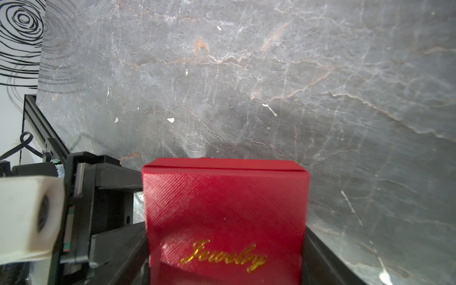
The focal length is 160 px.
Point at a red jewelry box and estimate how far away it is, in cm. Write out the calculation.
Position in the image: (225, 210)
Edges: (145, 220), (305, 221)
Size in pixels = sqrt((305 - 145)^2 + (221 - 220)^2) = 160 px
Actual size: about 7.4 cm
Distance = focal length * actual size / size in pixels = 160 * 7.4 / 160 = 7.4 cm
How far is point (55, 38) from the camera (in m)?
0.350
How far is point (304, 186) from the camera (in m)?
0.071
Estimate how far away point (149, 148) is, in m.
0.212
